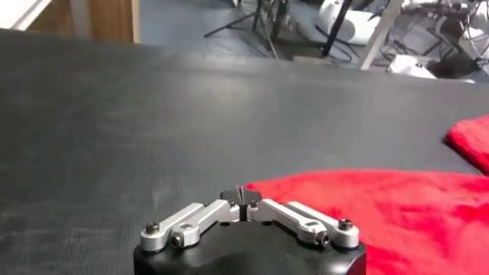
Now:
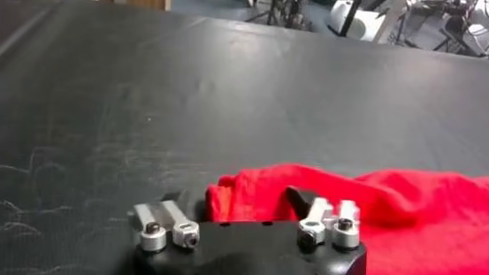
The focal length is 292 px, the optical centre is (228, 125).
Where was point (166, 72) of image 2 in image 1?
[99, 168]
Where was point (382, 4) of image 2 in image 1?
[372, 4]
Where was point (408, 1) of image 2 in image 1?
[403, 3]
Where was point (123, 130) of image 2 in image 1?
out of view
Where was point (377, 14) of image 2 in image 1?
[369, 16]
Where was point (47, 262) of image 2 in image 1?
out of view
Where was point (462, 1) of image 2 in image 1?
[464, 5]
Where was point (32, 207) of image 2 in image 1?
out of view
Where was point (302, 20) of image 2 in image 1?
[289, 21]
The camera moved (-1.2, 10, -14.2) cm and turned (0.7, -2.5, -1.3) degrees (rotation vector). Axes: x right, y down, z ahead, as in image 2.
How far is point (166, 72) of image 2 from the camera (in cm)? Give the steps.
Same point in image 1: (99, 168)
Lens distortion: small
Without the rotation = (99, 168) rotated by (-0.7, 2.5, 1.3) degrees = (113, 168)
Shift in y = 168 - 72 = 96 px
Pixels from centre = 168 - 125 = 43 px
Depth = (focal length * move down - pixels from centre * move ahead) / shift = (292 * 10 - 43 * (-14.2)) / 96 = (2920 - (-610.6)) / 96 = 3530.6 / 96 = 36.8 cm
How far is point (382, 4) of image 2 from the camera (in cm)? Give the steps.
Same point in image 1: (372, 4)
Lens distortion: small
Without the rotation = (372, 4) rotated by (-0.7, 2.5, 1.3) degrees = (390, 9)
Shift in x = 390 - 382 = 8 px, too small to triangulate
Depth by eye ≈ 271.6 cm
